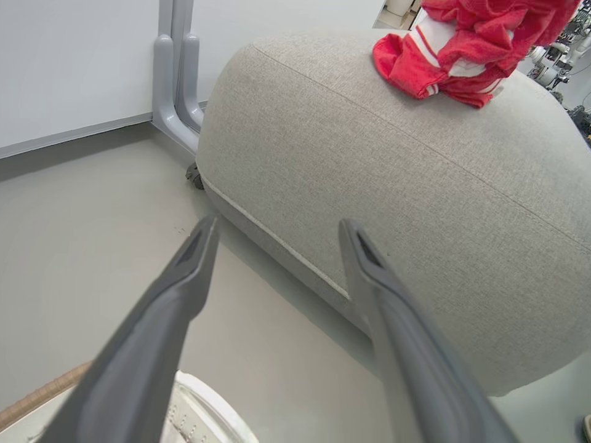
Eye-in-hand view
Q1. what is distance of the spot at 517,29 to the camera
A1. about 29.6 centimetres

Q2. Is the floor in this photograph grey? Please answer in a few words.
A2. Yes, it is grey.

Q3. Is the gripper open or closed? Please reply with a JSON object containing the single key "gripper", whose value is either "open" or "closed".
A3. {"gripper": "open"}

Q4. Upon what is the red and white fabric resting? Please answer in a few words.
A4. On the grey upholstered seat

